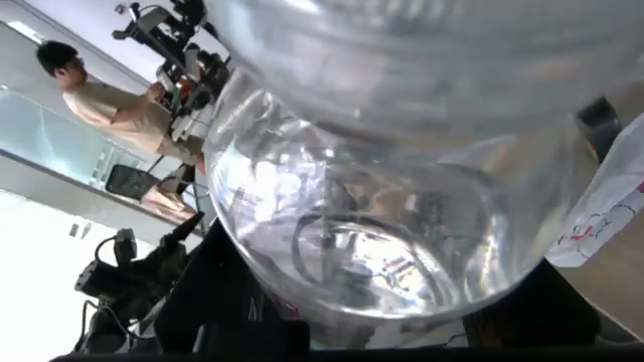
whats closer to the camera the spot at pixel x=6, y=185 or the spot at pixel x=623, y=100
=> spot at pixel x=623, y=100
How much larger is the depth of the spot at pixel x=152, y=136 than that of the spot at pixel x=123, y=260 in centimetres? Round it. Leave out the unit.
=> 174
Which of these is closer to the viewer: the spot at pixel x=143, y=305 or the spot at pixel x=33, y=99?
=> spot at pixel x=143, y=305
Could you estimate how far the spot at pixel x=107, y=97 is from the camera in centimetres? Round it. Leave out the unit.
=> 207
Please give distance of the spot at pixel x=123, y=260 from the spot at pixel x=623, y=100. In centimetres, please. Round it. Leave out the unit.
=> 82
